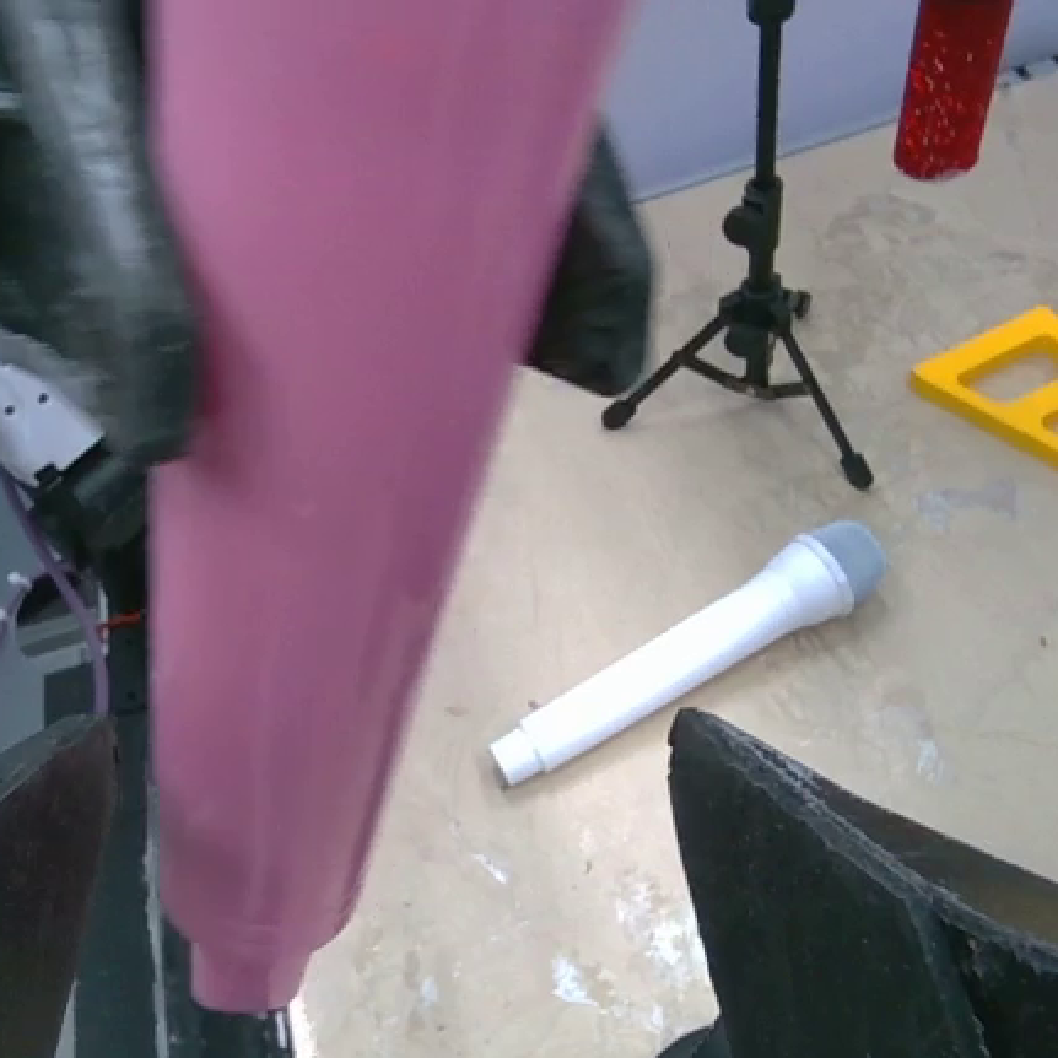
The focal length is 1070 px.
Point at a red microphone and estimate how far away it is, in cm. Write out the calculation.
Location: (958, 47)
Opposite edges: (906, 79), (990, 94)
Size in pixels = sqrt((990 - 906)^2 + (94 - 79)^2) = 85 px
Real size: about 3.8 cm
Depth = focal length * real size / size in pixels = 1070 * 3.8 / 85 = 47.8 cm
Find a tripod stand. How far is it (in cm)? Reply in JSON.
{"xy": [762, 308], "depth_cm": 60.2}
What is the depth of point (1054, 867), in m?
0.490
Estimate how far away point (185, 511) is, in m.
0.101
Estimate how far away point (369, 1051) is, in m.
0.516
